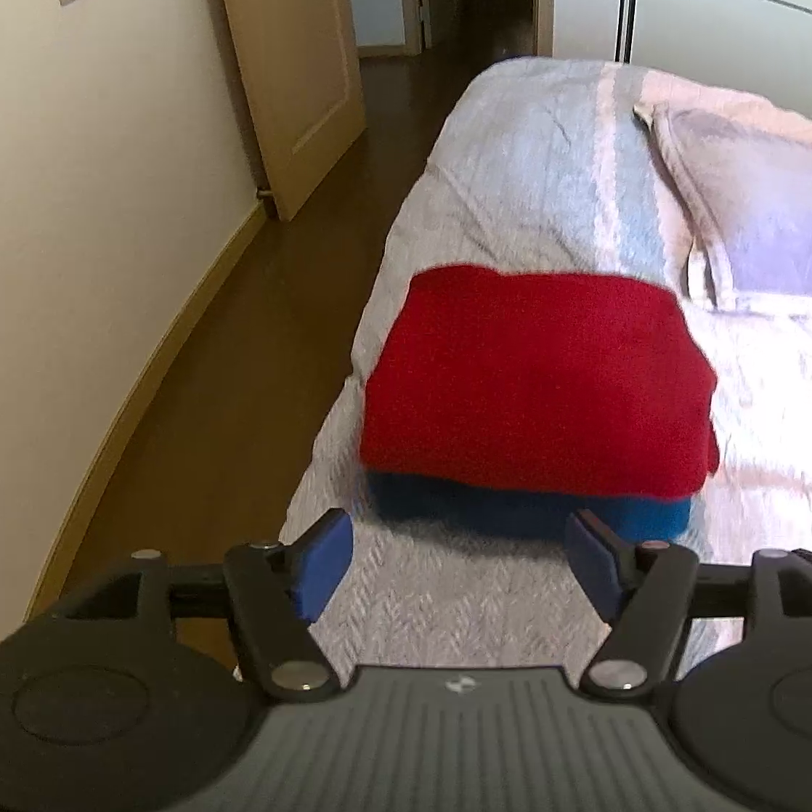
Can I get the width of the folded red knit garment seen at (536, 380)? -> Roughly 27.2 centimetres
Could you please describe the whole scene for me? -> A bed with a pale, striped cover fills much of the view, with a folded red item resting on a blue one and a pillow to the right. To the left, a dark floor runs beside a plain wall towards an open wooden door. The dark gripper's two fingers are at the bottom of the view.
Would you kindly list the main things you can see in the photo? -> Bed, pillow, folded fabric, door, wall, floor, gripper.
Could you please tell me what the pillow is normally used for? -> It is normally used to support a person's head while they rest or sleep.
